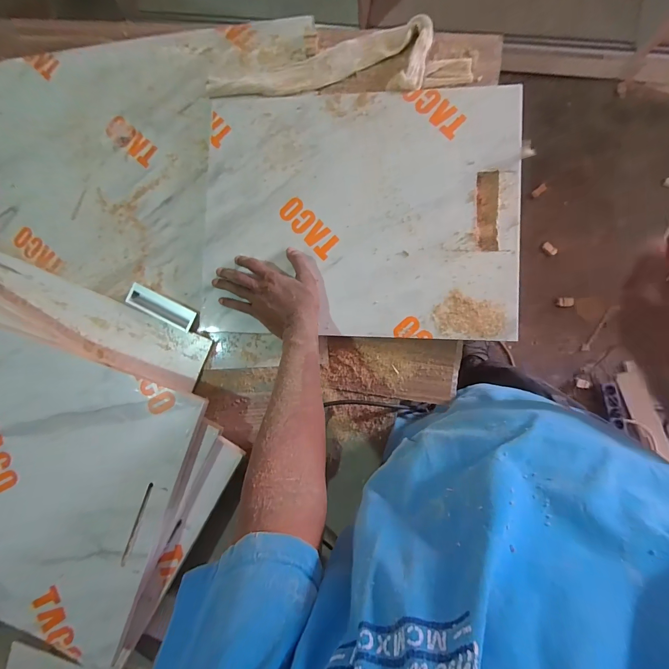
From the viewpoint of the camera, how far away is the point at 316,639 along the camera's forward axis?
0.629 ft

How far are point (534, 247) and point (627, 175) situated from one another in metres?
0.42

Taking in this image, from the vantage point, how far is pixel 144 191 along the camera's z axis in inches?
24.20

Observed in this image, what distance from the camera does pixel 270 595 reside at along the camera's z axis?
0.21 m

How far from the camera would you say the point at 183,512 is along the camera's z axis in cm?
52.2

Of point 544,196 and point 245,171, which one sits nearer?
point 245,171

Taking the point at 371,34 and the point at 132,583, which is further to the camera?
the point at 371,34

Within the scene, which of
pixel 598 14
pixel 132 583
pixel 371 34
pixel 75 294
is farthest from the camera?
pixel 598 14

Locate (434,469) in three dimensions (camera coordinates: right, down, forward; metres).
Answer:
(0.093, 0.125, 0.314)

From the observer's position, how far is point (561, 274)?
4.427 feet

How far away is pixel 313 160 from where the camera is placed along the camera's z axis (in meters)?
0.55

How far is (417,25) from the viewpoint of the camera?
555mm

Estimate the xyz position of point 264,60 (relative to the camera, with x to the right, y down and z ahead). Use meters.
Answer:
(-0.125, -0.489, 0.602)

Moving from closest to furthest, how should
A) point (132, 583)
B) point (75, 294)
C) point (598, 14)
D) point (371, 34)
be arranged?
point (132, 583) → point (371, 34) → point (75, 294) → point (598, 14)

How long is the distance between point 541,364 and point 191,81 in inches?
54.52

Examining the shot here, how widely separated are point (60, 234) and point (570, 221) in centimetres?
164.2

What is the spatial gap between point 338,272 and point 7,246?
25.86 inches

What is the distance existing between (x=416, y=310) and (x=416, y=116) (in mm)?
311

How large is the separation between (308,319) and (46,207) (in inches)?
22.77

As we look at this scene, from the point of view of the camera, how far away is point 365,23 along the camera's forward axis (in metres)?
1.36

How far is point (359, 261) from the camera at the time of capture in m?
0.54

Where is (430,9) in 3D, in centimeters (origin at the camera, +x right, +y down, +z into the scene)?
(37.7, -128.0, 132.7)

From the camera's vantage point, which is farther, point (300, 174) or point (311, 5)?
point (311, 5)
